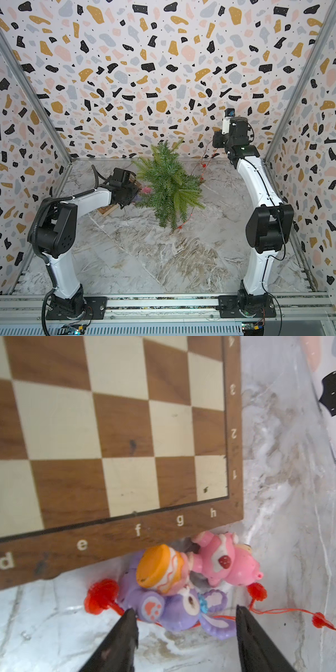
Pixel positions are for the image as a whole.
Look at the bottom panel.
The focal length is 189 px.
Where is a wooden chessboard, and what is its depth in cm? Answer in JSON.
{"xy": [68, 438], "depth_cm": 7.8}
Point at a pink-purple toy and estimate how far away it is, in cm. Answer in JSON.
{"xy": [173, 607], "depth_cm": 10.9}
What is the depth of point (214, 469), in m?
0.121
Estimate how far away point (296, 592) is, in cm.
26.3
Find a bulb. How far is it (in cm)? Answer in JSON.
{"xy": [100, 596], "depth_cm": 11.0}
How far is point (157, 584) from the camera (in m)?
0.104
